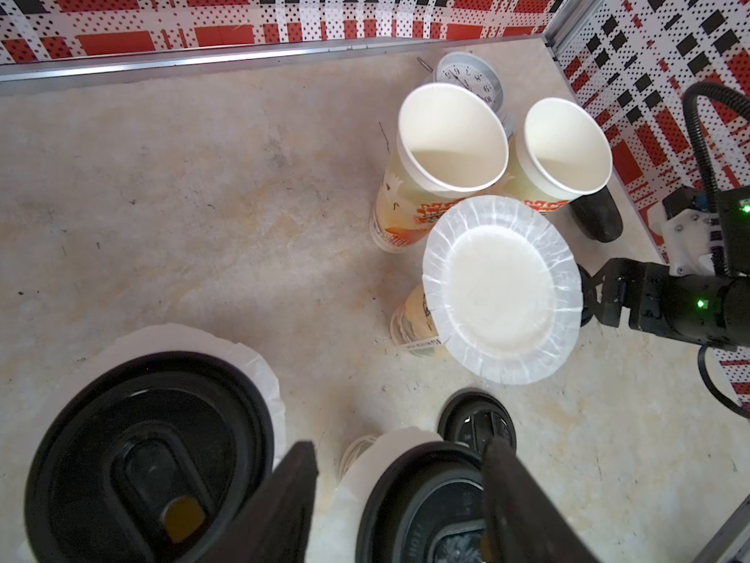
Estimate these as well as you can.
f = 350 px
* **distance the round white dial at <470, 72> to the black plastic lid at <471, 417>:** 40.6 centimeters
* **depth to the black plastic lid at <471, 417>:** 35.5 centimeters
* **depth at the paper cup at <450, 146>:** 31.5 centimeters
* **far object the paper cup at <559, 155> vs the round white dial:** the round white dial
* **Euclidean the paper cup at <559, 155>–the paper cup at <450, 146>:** 11.2 centimeters
